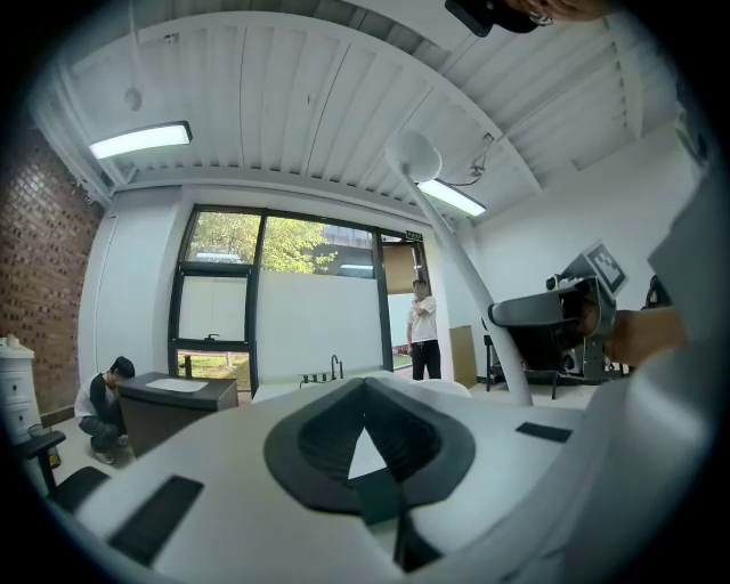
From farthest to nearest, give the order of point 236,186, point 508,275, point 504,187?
point 508,275 → point 504,187 → point 236,186

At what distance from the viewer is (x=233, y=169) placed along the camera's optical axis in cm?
172.3

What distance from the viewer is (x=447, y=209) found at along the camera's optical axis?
3249mm

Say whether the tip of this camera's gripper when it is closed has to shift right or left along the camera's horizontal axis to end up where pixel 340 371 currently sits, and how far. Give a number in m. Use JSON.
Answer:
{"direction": "left", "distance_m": 0.375}

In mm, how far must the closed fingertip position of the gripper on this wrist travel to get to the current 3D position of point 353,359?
2543

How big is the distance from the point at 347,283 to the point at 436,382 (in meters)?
1.856

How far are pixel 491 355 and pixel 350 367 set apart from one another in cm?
269.1

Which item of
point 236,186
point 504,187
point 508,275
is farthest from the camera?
point 508,275

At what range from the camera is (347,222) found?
291.4 centimetres

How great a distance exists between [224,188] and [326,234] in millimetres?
1674

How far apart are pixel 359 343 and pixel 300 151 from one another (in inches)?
110.84

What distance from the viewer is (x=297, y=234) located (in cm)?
250.7

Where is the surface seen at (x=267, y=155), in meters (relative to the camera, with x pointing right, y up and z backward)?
(-1.313, 1.738, -1.740)

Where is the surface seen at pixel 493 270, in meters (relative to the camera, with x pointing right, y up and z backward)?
(2.581, 0.354, -3.088)

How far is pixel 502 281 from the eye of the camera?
2919 millimetres

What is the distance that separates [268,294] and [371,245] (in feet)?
6.205

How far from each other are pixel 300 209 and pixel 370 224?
49.24 inches

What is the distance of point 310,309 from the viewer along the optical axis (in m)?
2.346

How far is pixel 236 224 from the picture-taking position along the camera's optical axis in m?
2.099

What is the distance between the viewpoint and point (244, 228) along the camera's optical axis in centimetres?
214.4

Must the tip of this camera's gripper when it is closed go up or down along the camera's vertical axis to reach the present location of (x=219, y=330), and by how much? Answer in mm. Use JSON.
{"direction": "down", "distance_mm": 476}

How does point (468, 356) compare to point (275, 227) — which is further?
point (468, 356)

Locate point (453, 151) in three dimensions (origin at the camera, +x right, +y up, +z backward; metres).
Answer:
(1.178, 1.891, -1.862)

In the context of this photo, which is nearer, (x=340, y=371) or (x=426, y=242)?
(x=340, y=371)

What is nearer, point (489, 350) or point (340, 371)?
point (340, 371)

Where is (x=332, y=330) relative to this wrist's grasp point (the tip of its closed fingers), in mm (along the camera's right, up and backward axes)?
(-515, -554, -2301)

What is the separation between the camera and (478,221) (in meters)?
3.342
